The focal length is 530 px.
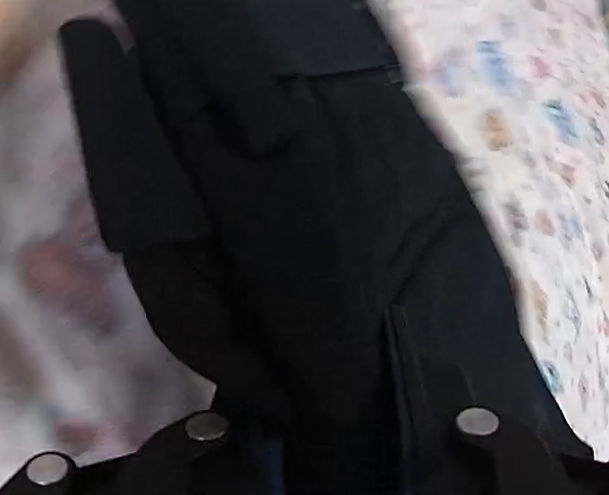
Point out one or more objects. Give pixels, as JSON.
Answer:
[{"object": "pants", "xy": [303, 167]}]

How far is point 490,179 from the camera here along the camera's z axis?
0.331 meters

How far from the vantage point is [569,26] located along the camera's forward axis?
631 mm

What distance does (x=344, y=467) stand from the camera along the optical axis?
10.3cm

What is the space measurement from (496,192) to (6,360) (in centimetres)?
30.6

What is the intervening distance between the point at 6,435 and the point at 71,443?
0.017 meters

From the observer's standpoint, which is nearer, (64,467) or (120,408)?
(64,467)

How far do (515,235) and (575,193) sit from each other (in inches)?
6.66

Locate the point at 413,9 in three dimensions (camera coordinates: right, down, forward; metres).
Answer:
(0.069, -0.152, 0.310)

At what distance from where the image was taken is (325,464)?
10.3 cm

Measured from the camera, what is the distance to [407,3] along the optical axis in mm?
304

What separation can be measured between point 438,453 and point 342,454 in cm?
3.0

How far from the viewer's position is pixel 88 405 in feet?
0.387

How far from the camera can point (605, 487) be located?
0.215ft

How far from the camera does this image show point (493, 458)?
0.071 metres

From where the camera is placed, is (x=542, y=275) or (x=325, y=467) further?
(x=542, y=275)

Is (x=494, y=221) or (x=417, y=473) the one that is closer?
(x=417, y=473)

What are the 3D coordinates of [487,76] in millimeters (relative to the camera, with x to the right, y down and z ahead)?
(140, -130, 373)
